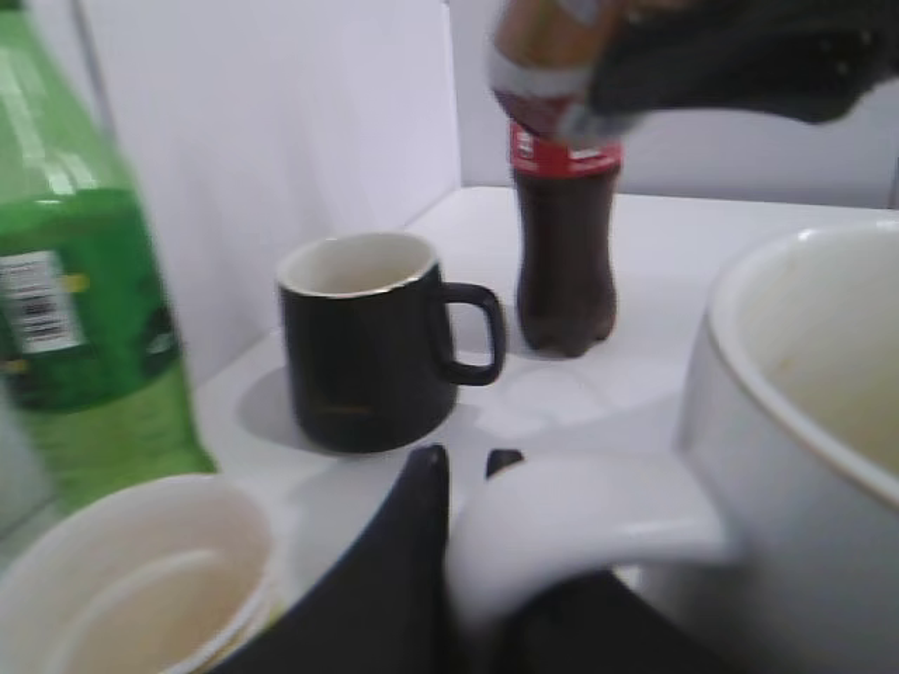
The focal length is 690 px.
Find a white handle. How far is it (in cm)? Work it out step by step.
Location: (590, 525)
Endpoints: (448, 560), (703, 490)
Apparent size = sqrt((703 - 448)^2 + (560 - 490)^2) = 264 px
Physical size ≈ 2.9 cm
Distance from the camera = focal length * physical size / apparent size = 690 * 2.9 / 264 = 7.6 cm
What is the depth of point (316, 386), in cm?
33.4
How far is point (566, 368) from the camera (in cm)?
40.0
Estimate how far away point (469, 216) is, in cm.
63.1
